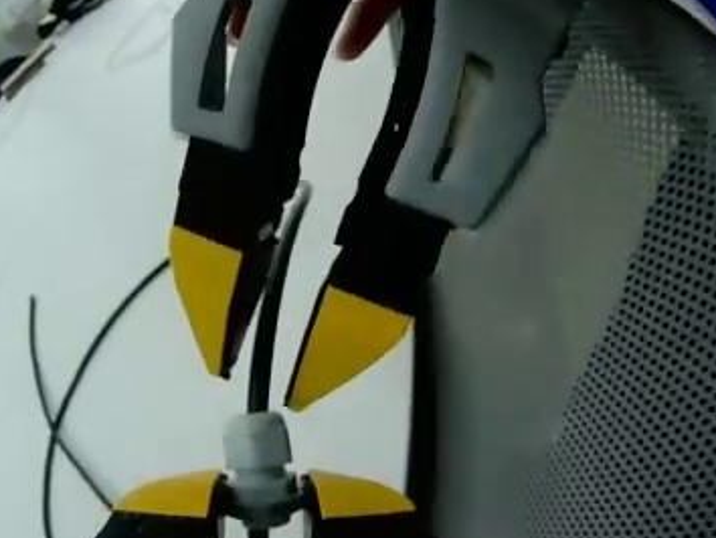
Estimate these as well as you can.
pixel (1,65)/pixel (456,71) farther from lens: pixel (1,65)
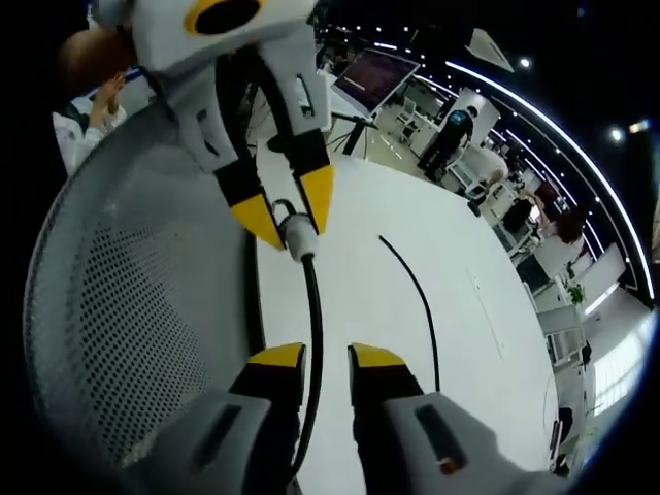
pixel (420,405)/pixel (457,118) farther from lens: pixel (457,118)
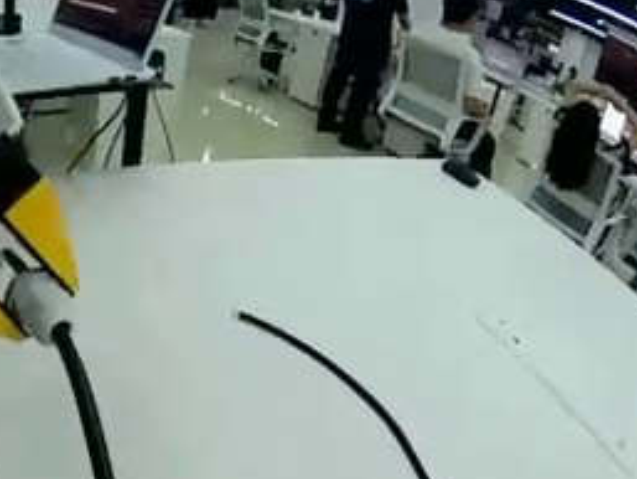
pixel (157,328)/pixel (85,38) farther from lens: pixel (85,38)
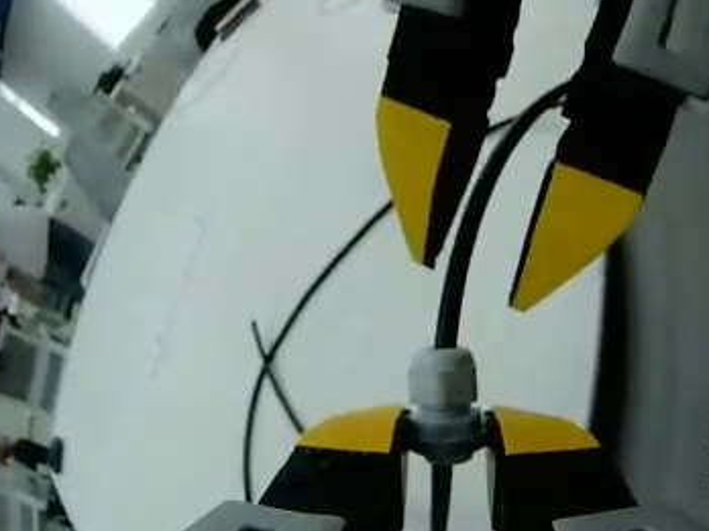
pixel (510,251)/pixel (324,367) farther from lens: pixel (324,367)
